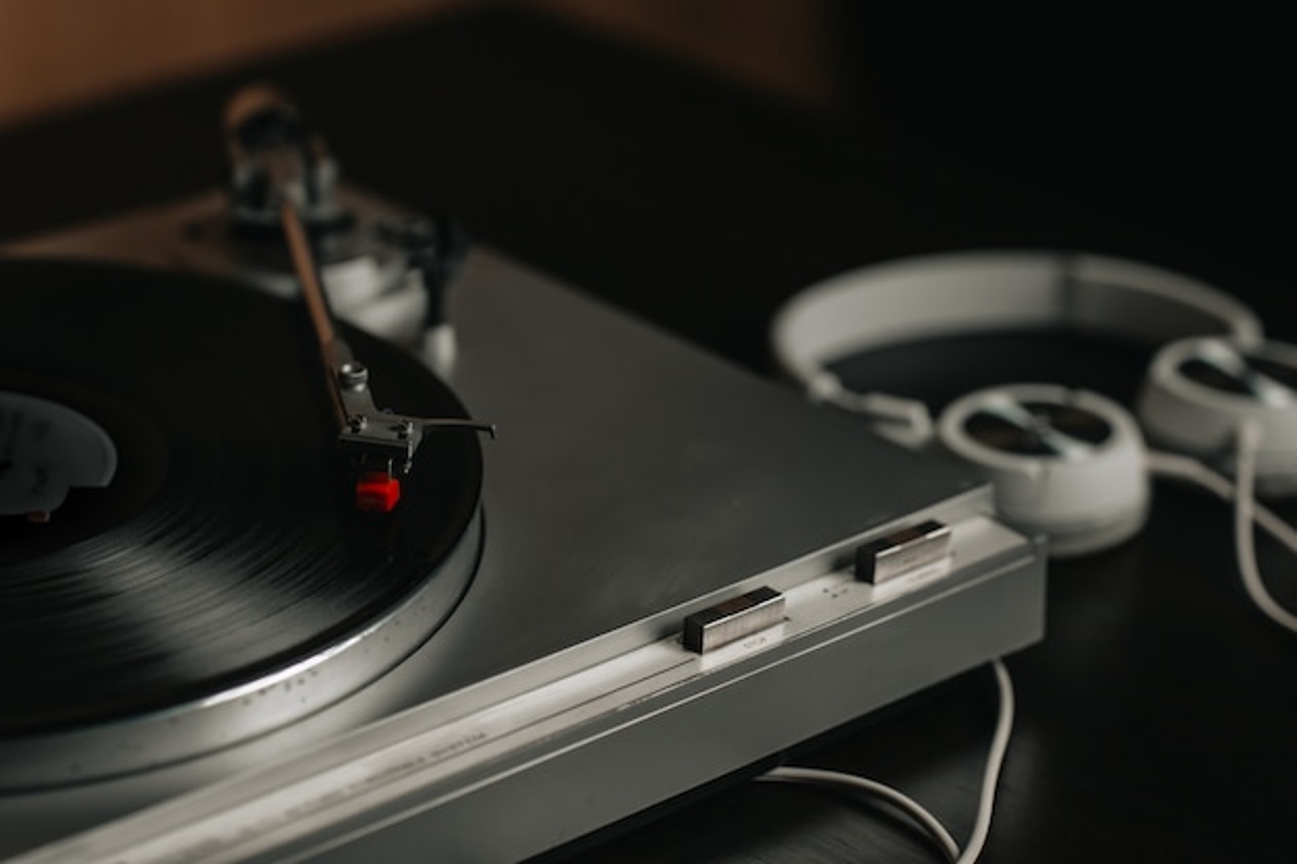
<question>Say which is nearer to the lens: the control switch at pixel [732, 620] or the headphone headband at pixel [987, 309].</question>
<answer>The control switch.</answer>
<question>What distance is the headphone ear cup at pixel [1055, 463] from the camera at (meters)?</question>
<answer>Approx. 0.913 m.</answer>
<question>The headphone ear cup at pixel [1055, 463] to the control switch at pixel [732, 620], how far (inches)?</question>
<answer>Approx. 6.0 in.</answer>
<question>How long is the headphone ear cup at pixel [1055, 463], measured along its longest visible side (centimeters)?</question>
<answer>Approx. 6.5 cm.</answer>
